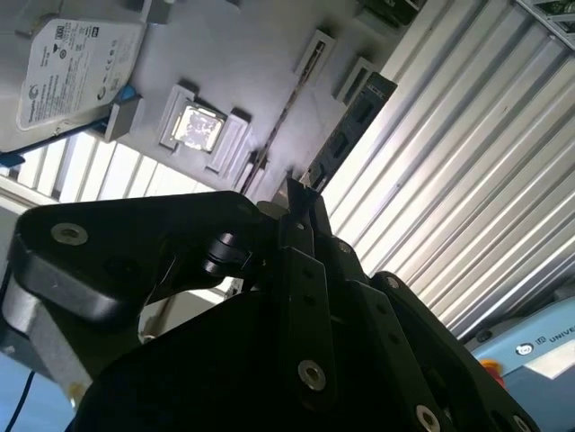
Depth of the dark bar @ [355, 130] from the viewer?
Roughly 137 mm.
